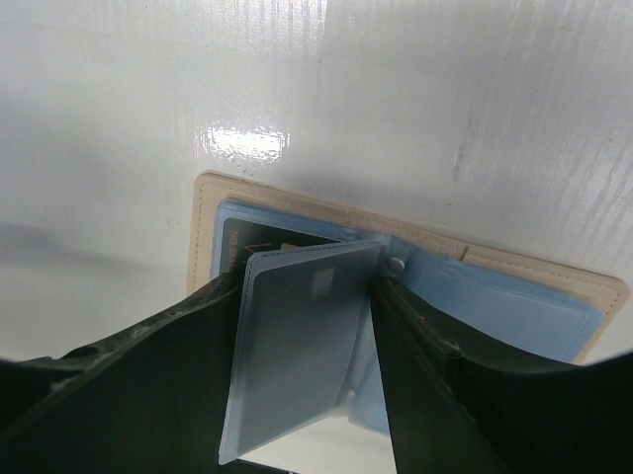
(1) From where this photo was taken, how far away is the surface at column 395, row 108?
(A) 12.3 cm (B) 18.5 cm
Solution: A
(2) What is the direct line distance between the surface at column 256, row 264 and the surface at column 133, row 202?
(A) 7.5 cm (B) 0.9 cm (C) 3.7 cm (D) 1.8 cm
Solution: A
(3) dist the surface at column 395, row 108 to the surface at column 153, row 268?
(A) 1.6 cm (B) 12.1 cm (C) 3.2 cm (D) 6.2 cm
Solution: B
(4) Estimate depth: the surface at column 621, row 314.
(A) 29.1 cm (B) 14.2 cm
Solution: B
(5) Report the depth value at the surface at column 138, row 132.
(A) 45.2 cm (B) 25.4 cm (C) 80.5 cm (D) 14.2 cm
Solution: D
(6) Now find how far the surface at column 605, row 121 is from the surface at column 621, row 314.
(A) 7.4 cm (B) 14.1 cm
Solution: A
(7) Along the viewing direction, how far away is the surface at column 153, row 268?
(A) 17.0 cm (B) 10.6 cm
Solution: A
(8) Check: the surface at column 256, row 264 nearer than 6.5 cm to camera?
(A) No (B) Yes
Solution: A
